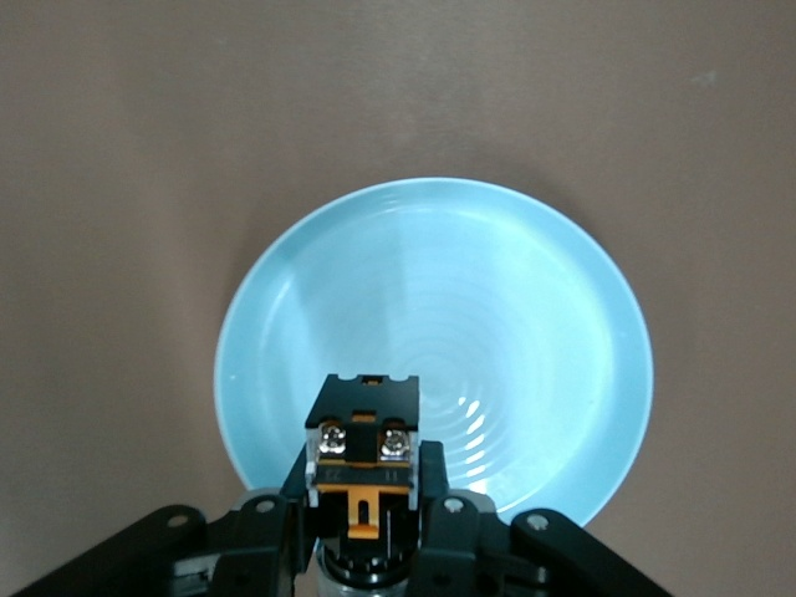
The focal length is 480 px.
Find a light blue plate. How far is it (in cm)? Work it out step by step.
Location: (454, 282)
Edges: (227, 316), (652, 372)
Span in the image = sqrt((652 - 227)**2 + (372 - 316)**2) = 429 px
Actual span ~ 18.3 cm
Depth = focal length * actual span / span in the image = 480 * 18.3 / 429 = 20.5 cm
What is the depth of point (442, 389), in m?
0.222
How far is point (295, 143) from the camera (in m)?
0.204
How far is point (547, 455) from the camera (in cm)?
22.7
